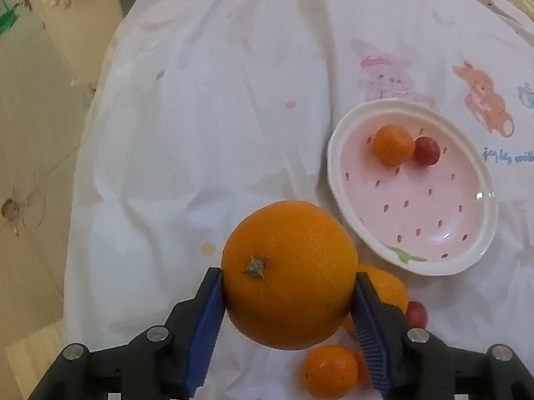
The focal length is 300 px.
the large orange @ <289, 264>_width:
2.0 inches.
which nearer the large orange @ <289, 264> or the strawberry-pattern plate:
The large orange.
